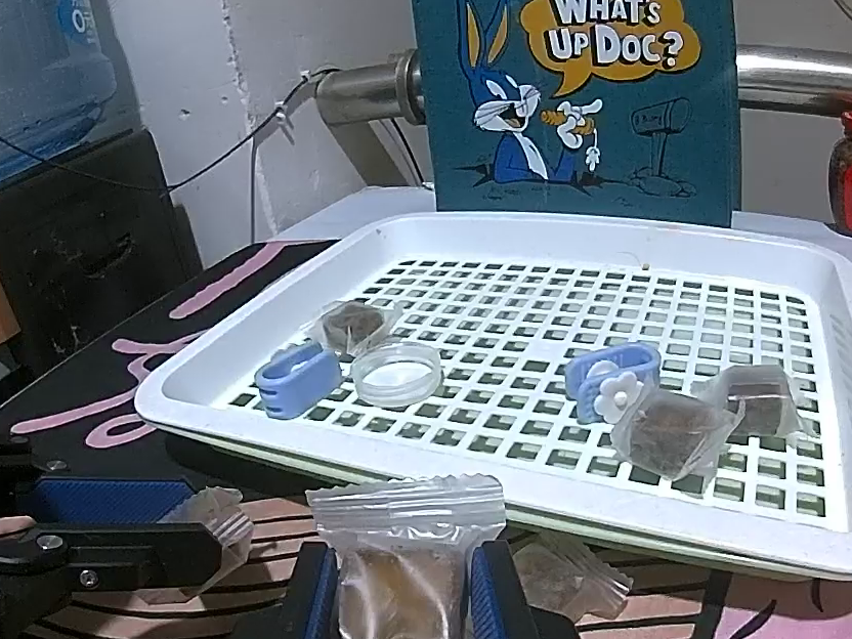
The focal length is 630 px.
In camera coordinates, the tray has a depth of 14 inches.
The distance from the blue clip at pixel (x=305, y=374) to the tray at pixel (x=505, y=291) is 6 inches.
